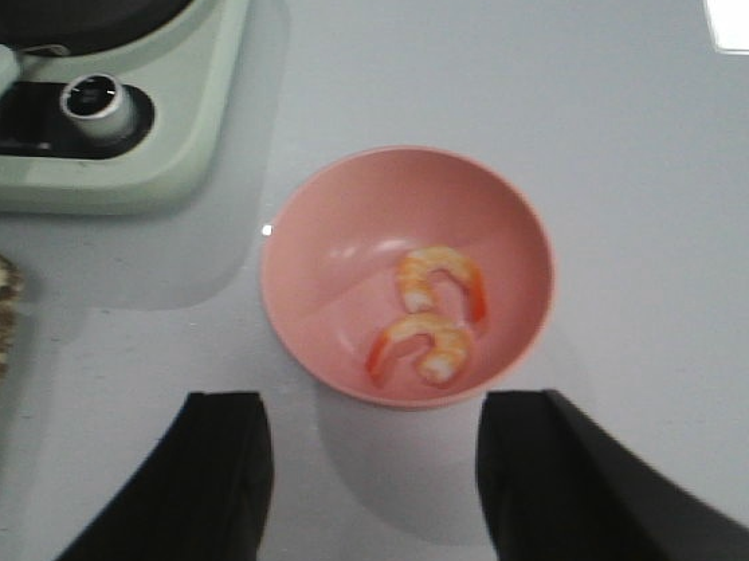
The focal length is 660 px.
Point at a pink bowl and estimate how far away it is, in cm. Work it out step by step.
Position in the image: (379, 204)
Opposite edges: (310, 178), (504, 373)
Size in the image = sqrt((504 - 310)^2 + (373 - 178)^2) = 275 px
Actual size ≈ 13.2 cm
Distance from the camera = focal length * actual size / size in the image = 660 * 13.2 / 275 = 31.7 cm
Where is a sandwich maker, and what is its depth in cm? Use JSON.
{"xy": [83, 67], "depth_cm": 37.5}
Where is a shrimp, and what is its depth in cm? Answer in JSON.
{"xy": [447, 356], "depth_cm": 32.3}
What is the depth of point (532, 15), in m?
0.46
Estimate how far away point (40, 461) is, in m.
0.33
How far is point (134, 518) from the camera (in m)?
0.08
